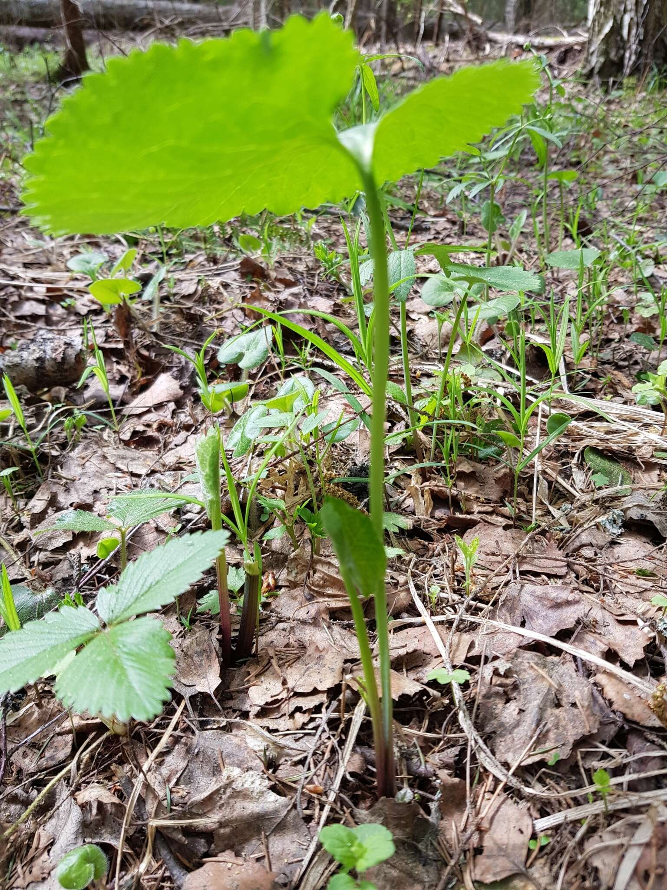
From where the picture was taken, the green plant stem seen at <378, 466> is about 15 centimetres away.
How much farther the point at <470, 605> is than the point at <603, 673> from the camera: 3 centimetres.
The z-distance from the camera to the dry brown leaf seen at <536, 707> is 18 centimetres.
Between the small green leaf seen at <160, 575> and the point at <62, 208>, the object deeper in the scene is the small green leaf seen at <160, 575>.
Along the camera's viewing axis, the point at <28, 699> is 21 centimetres out.
Measured point to point, the small green leaf seen at <160, 575> and the point at <62, 208> are 9 centimetres apart.
